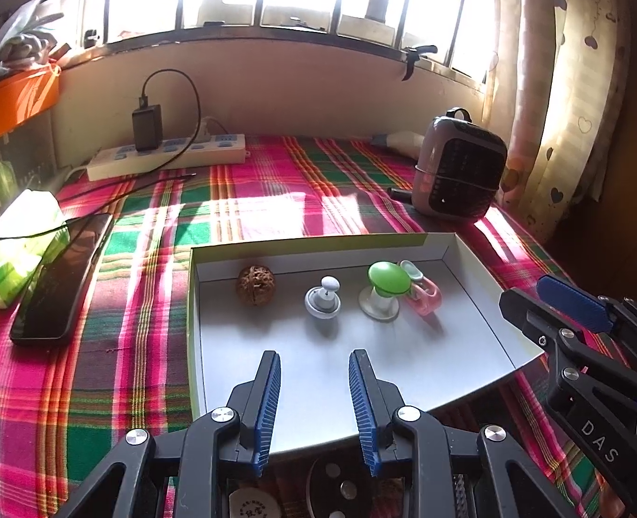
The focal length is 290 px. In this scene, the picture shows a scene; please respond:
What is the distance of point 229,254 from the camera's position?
0.208 meters

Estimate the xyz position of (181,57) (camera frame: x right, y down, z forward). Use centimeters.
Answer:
(-23.0, -35.3, 36.9)

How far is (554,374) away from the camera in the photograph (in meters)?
0.082

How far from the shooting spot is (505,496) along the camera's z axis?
3.7 centimetres

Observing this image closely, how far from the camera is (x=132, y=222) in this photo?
0.267m

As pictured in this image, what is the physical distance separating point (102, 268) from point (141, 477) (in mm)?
231

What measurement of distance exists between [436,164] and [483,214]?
104mm

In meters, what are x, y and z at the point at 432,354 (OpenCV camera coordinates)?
(0.086, 0.070, 0.197)

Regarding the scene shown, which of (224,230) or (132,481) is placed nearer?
(132,481)

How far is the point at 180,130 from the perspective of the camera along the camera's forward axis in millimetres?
450

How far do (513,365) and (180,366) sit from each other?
0.850 feet

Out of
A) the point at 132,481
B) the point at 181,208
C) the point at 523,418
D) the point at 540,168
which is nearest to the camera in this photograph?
the point at 132,481

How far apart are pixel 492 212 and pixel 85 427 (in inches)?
22.85

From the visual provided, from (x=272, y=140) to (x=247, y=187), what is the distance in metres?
0.200

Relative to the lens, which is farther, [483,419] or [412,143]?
[412,143]

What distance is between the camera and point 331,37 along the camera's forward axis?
0.424 metres

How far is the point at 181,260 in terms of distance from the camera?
0.233 meters

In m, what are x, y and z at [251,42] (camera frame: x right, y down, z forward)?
(-0.113, -0.381, 0.393)

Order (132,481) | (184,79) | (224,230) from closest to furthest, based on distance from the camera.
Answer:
1. (132,481)
2. (224,230)
3. (184,79)

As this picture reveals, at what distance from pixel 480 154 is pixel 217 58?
1.440 ft

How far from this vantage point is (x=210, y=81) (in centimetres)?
41.8

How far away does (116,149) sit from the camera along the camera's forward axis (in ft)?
1.208

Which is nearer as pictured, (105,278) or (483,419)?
(483,419)
